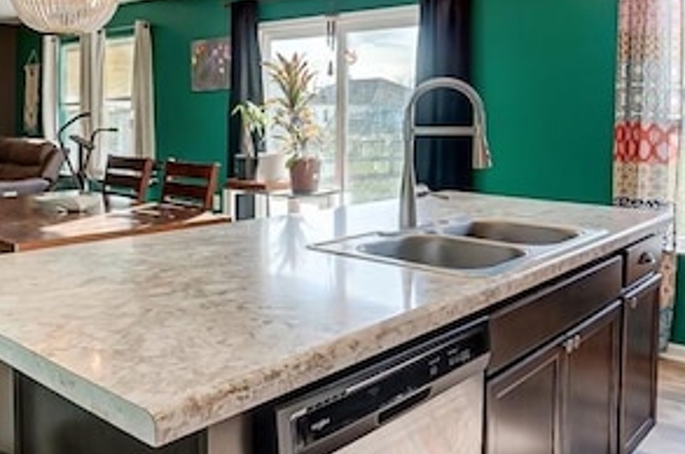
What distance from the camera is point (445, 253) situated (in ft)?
6.67

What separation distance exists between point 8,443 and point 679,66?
326 cm

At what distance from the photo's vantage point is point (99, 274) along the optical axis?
150cm

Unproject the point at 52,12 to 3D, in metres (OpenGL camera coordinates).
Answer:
(-1.41, 1.06, -3.16)

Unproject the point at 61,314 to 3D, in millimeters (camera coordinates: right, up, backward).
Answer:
(-485, -143, -1210)

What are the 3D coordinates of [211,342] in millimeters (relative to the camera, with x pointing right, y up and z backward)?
(-198, -172, -1063)

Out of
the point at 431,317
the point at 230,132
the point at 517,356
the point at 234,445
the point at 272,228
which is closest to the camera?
the point at 234,445

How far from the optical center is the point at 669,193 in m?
3.25

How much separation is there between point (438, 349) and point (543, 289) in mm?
483

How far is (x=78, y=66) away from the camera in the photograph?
7.49m

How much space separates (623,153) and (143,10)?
5046 millimetres

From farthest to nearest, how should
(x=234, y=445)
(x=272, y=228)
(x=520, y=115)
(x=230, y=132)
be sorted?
(x=230, y=132) → (x=520, y=115) → (x=272, y=228) → (x=234, y=445)

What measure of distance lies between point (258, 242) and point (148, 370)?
94 cm

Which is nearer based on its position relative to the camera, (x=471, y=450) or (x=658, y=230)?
(x=471, y=450)

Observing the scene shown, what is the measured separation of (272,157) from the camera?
4994 mm

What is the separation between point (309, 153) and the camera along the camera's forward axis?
521 cm

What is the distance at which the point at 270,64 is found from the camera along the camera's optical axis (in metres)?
5.37

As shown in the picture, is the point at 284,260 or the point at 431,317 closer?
the point at 431,317

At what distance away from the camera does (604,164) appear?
3.53m

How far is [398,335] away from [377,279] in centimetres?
29

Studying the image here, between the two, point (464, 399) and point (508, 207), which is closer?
point (464, 399)

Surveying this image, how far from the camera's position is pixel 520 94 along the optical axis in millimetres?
3837

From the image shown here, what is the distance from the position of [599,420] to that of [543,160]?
6.79ft
